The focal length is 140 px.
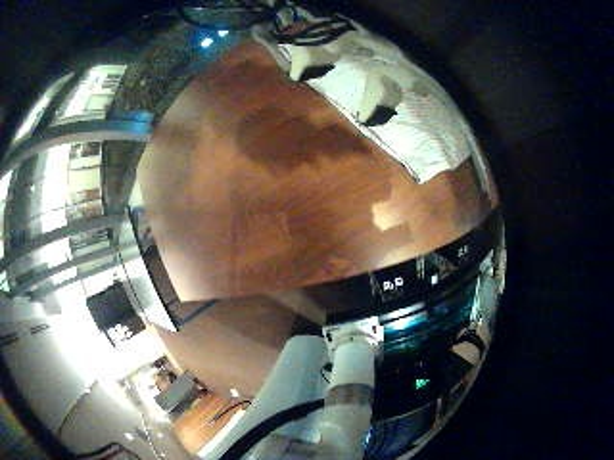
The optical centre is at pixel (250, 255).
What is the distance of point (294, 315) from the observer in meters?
1.102

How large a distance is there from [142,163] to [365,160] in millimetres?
725

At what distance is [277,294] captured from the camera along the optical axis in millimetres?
1133

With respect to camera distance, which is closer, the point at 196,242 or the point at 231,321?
the point at 196,242

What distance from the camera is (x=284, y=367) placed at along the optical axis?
0.787 m

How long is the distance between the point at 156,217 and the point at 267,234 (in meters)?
0.438

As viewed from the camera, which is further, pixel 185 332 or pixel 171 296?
pixel 185 332

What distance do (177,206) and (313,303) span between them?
103.8cm

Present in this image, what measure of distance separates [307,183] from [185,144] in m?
0.332

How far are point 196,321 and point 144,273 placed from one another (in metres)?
1.660

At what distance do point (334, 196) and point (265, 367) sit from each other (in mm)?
2079

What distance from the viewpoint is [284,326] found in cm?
119.2

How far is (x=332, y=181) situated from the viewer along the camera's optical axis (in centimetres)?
17.2

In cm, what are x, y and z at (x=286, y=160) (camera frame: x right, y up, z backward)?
(5.8, 15.0, -19.6)

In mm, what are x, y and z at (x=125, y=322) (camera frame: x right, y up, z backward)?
(-4585, -2512, -3902)

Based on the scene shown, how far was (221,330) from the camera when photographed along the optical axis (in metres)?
1.778

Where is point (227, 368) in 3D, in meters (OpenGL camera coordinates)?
(-0.413, -2.089, -2.179)

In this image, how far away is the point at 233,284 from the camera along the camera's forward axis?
33.4cm

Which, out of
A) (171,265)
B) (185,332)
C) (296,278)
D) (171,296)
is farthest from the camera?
(185,332)

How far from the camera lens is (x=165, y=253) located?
483 mm

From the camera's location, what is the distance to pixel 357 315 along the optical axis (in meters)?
0.255

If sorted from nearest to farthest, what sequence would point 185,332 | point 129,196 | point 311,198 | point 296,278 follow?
point 311,198
point 296,278
point 129,196
point 185,332

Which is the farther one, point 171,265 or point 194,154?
point 171,265
